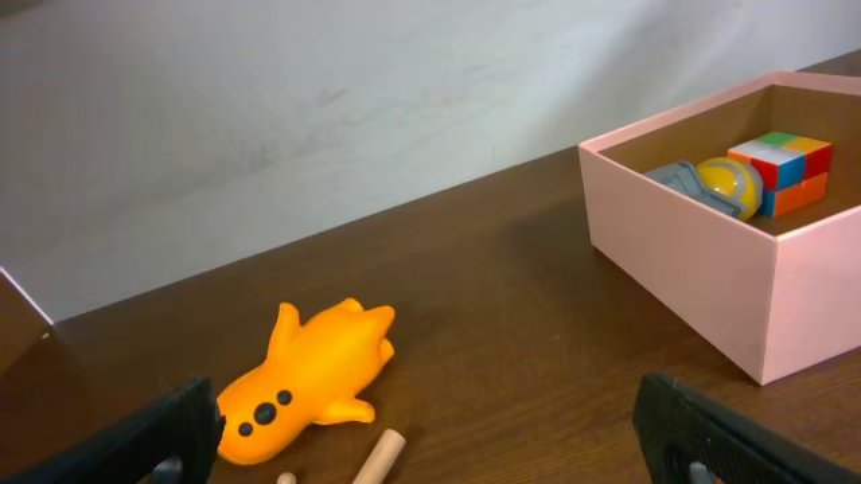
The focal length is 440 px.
1. If the arms must not cross, with one working from the image's left and the other from its right, which object goes to the right arm, the yellow ball or the orange toy?
(A) the yellow ball
(B) the orange toy
A
2. Scanning upward from the bottom edge of the image, which of the yellow ball or the orange toy do you hit last?
(A) the yellow ball
(B) the orange toy
A
3. Want the yellow ball closer to the image centre? Push it from which side, right or left?
(A) left
(B) right
B
4. Rotating the picture 90 degrees counterclockwise, which would sit farther right, the orange toy or the yellow ball?
(A) the yellow ball
(B) the orange toy
B
